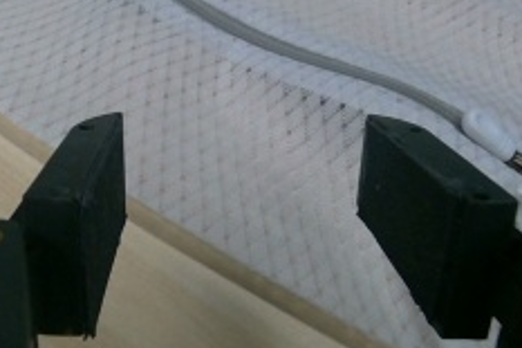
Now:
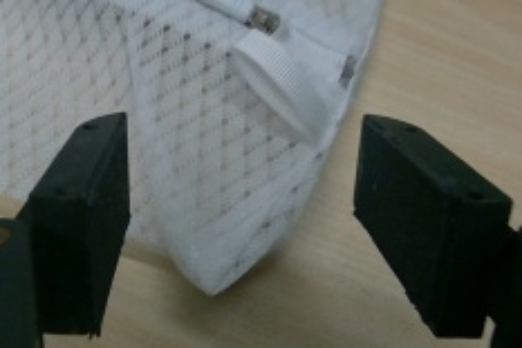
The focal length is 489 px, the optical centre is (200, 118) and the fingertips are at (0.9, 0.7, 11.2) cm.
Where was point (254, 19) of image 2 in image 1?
[513, 160]
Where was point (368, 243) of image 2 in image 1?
out of view
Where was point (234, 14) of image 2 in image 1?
[497, 153]
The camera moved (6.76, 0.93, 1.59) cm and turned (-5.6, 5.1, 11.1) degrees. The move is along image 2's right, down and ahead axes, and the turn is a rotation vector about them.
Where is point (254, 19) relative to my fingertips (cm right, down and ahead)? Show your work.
Same point in image 1: (513, 160)
Lens distortion: small
With the camera's turn undone = (513, 160) rotated by (5.6, -5.1, -11.1) degrees = (453, 57)
Parallax in x = 453 − 254 = 199 px
Pixels from centre = 453 − 200 = 253 px
Depth = (focal length × move right − pixels from centre × move ahead) / parallax = (489 × 6.76 − 253 × 1.59) / 199 = (3305.64 − 402.27) / 199 = 2903.37 / 199 = 14.6 cm
Right of the camera = (x − centre x) × depth / focal length = (254 − 200) × 14.6 / 489 = 1.6 cm
Down from the camera = (y − centre y) × depth / focal length = (19 − 118) × 14.6 / 489 = -3.0 cm
Offset = (right, down, depth) − fingertips = (1.6, -3.0, 14.6) − (0.9, 0.7, 11.2) = (0.7, -3.7, 3.4) cm
Between the fingers? no
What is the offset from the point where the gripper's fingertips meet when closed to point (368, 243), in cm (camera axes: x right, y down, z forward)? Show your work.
Same point in image 1: out of view, so can't triangulate
Depth by eye ≈ 13.0 cm
Right of the camera = (x − centre x) × depth / focal length = (368 − 200) × 13.0 / 489 = 4.5 cm
Down from the camera = (y − centre y) × depth / focal length = (243 − 118) × 13.0 / 489 = 3.3 cm
Offset = (right, down, depth) − fingertips = (4.5, 3.3, 13.0) − (0.9, 0.7, 11.2) = (3.6, 2.6, 1.8) cm
Between the fingers? no
